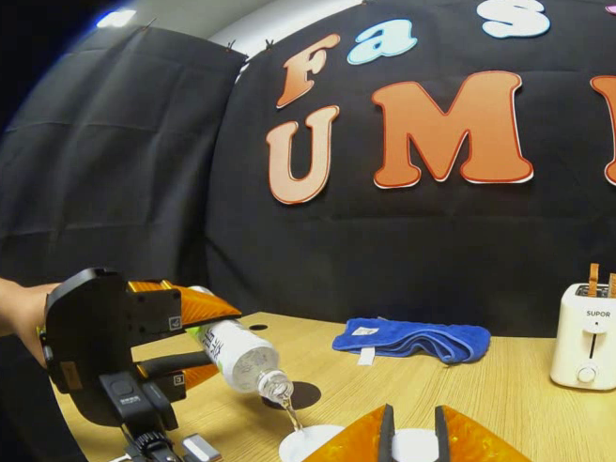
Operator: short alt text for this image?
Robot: Gripper pouring from a bottle at a wooden table
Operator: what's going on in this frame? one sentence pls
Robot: A hand-held gripper with orange fingers is tipping a plastic bottle to pour liquid over a wooden table, with a blue towel and a toaster further back against a black curtain.
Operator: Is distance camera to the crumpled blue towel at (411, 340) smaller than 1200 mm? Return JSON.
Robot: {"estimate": true}
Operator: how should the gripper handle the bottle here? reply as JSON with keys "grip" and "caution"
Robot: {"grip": "hold the body firmly enough that it doesn't slip, without squeezing the plastic", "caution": "it's open and tilted, so turn it upright slowly before moving it away"}
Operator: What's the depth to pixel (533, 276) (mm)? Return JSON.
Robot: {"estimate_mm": 458}
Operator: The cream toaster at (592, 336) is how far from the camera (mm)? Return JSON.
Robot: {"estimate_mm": 228}
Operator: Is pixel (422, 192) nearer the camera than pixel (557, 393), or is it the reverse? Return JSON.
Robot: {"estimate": "pixel (557, 393)"}
